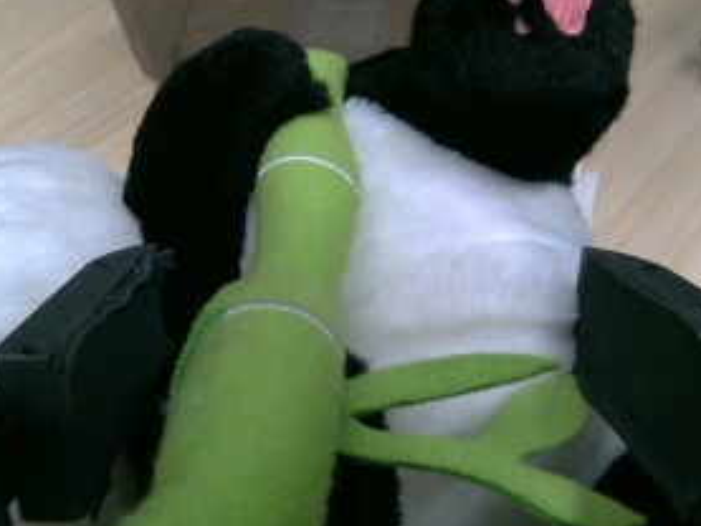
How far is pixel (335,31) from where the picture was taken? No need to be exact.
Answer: 0.26 m
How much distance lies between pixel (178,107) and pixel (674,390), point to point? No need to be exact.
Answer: 0.10 m
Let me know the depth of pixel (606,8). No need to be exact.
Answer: 0.11 m
